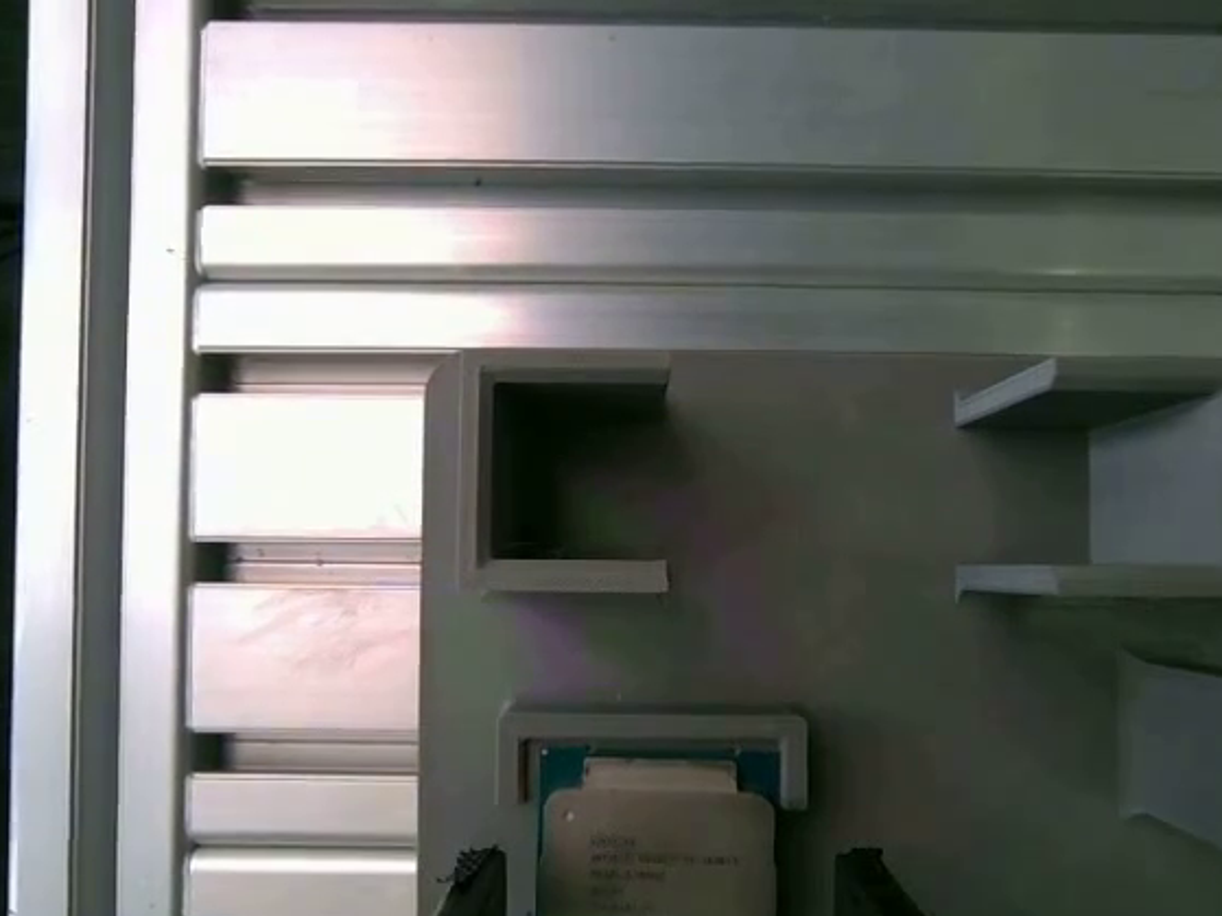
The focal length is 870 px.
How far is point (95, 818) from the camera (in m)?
0.18
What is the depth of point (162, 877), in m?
0.18
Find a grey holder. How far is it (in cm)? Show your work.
Position in the image: (1172, 475)
Edge pixels: (1104, 361), (1107, 594)
Apparent span = sqrt((1107 - 1104)^2 + (594 - 361)^2) = 233 px
Real span: about 3.7 cm
Distance = focal length * real span / apparent span = 870 * 3.7 / 233 = 13.8 cm
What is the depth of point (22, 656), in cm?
18.0
